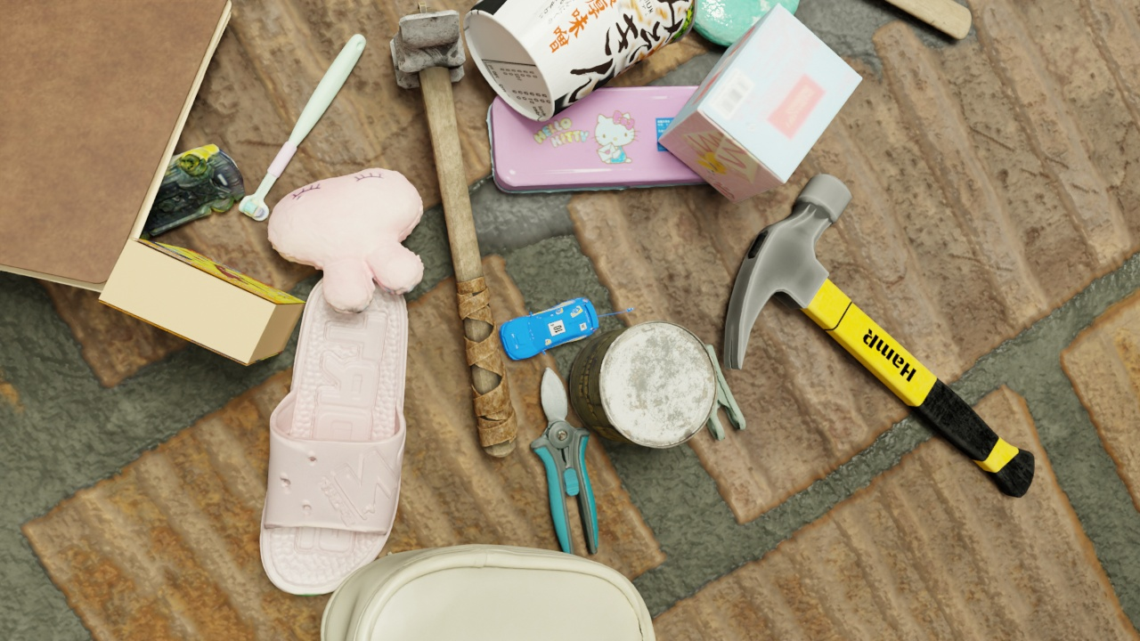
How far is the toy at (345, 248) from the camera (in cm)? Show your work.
Edge pixels: (267, 219), (420, 218)
Actual size ≈ 10.7 cm
Size in pixels = √((420 − 267)² + (219 − 218)²) = 153 px
Focal length ≈ 820 px
Distance = focal length × actual size ÷ size in pixels = 820 × 10.7 ÷ 153 = 57.3 cm
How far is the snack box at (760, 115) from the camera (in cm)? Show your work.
Edge pixels: (818, 37), (705, 181)
Actual size ≈ 12.8 cm
Size in pixels = √((818 − 705)² + (181 − 37)²) = 183 px
Distance = focal length × actual size ÷ size in pixels = 820 × 12.8 ÷ 183 = 57.4 cm
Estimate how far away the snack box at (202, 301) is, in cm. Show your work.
Edge pixels: (115, 262), (288, 338)
Actual size ≈ 12.3 cm
Size in pixels = √((288 − 115)² + (338 − 262)²) = 189 px
Distance = focal length × actual size ÷ size in pixels = 820 × 12.3 ÷ 189 = 53.4 cm
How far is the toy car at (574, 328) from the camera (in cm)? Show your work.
Edge pixels: (506, 354), (633, 309)
Actual size ≈ 10.0 cm
Size in pixels = √((633 − 506)² + (354 − 309)²) = 135 px
Distance = focal length × actual size ÷ size in pixels = 820 × 10.0 ÷ 135 = 60.7 cm
